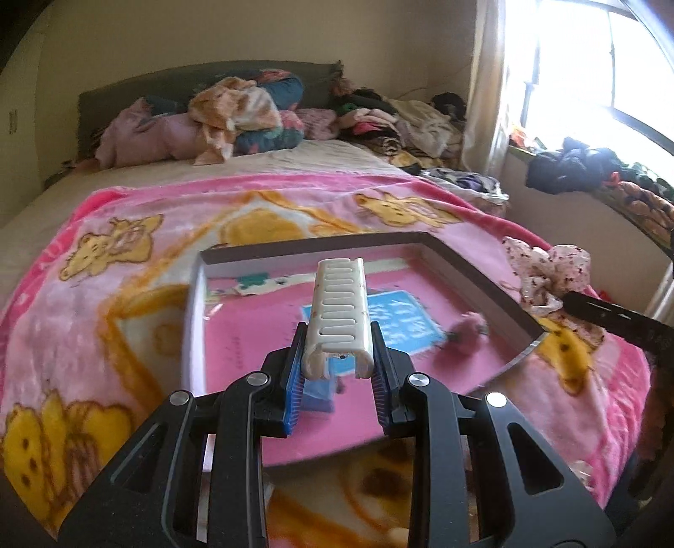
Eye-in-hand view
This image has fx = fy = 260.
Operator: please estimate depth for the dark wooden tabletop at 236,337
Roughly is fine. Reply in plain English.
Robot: I can't answer that: there isn't a dark wooden tabletop in the photo.
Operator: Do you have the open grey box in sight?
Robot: Yep
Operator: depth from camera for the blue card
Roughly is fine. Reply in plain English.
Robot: Looking through the camera, the blue card is about 24 cm away.
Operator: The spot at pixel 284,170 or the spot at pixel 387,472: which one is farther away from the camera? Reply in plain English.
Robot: Depth comparison of the spot at pixel 284,170 and the spot at pixel 387,472: the farther is the spot at pixel 284,170.
